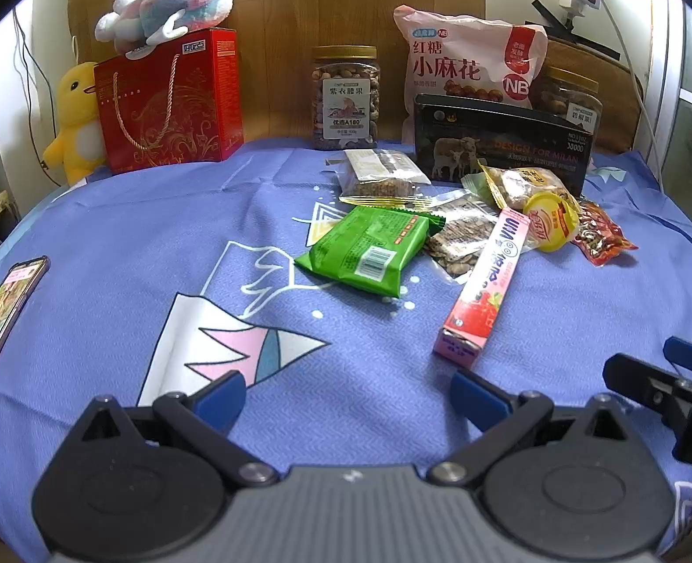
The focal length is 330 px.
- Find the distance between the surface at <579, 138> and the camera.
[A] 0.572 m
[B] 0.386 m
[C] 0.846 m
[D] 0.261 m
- [D] 0.261 m
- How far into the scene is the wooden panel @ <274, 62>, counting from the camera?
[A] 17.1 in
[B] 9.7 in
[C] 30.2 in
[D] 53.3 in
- [A] 17.1 in
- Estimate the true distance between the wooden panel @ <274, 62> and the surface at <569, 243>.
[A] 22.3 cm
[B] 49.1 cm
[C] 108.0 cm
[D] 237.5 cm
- [B] 49.1 cm
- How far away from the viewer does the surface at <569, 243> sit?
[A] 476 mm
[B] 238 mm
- [B] 238 mm
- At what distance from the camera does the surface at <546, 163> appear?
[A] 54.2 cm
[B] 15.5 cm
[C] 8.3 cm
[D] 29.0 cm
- [D] 29.0 cm
